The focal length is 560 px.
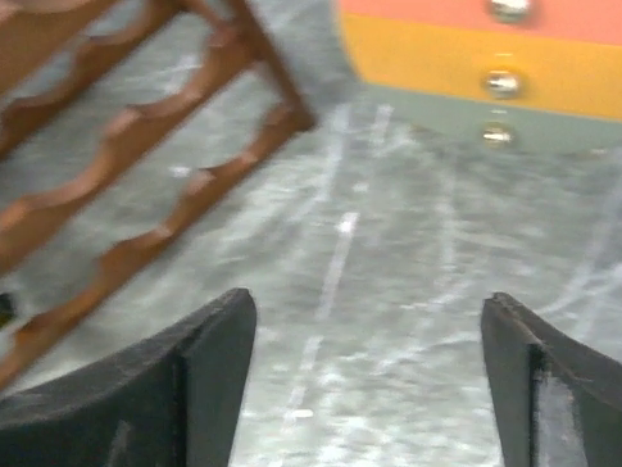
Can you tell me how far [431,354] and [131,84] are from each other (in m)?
0.416

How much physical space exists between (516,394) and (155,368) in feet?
0.221

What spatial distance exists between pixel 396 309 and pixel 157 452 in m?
0.384

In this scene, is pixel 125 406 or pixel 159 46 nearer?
pixel 125 406

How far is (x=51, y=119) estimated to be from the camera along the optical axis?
61.6cm

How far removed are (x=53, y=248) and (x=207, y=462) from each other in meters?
0.513

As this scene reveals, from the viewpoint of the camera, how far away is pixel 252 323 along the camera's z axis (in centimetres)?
15.3

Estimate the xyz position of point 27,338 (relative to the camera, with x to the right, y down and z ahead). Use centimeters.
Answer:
(-24.3, 9.1, 51.7)

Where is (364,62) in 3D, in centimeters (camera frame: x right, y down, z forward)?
(3.9, -12.3, 40.0)

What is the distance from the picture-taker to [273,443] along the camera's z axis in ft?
1.506

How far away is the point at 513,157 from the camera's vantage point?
18.61 inches

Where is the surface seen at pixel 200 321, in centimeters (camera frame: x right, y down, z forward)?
(-2.3, 1.9, 12.3)

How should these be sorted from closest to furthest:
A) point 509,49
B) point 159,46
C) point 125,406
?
point 125,406 < point 509,49 < point 159,46

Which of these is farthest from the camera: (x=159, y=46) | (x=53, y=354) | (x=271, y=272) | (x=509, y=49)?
(x=159, y=46)

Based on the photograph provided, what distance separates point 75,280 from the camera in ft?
1.829

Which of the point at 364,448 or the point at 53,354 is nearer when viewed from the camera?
the point at 364,448

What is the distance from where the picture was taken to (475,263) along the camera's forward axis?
1.493 ft

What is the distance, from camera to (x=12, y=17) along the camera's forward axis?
0.999ft

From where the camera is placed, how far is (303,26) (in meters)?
0.577

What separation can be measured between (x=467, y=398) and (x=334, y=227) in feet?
0.607

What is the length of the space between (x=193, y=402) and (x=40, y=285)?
0.515 meters

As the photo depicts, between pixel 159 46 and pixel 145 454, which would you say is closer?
pixel 145 454

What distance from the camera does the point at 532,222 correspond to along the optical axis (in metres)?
0.451
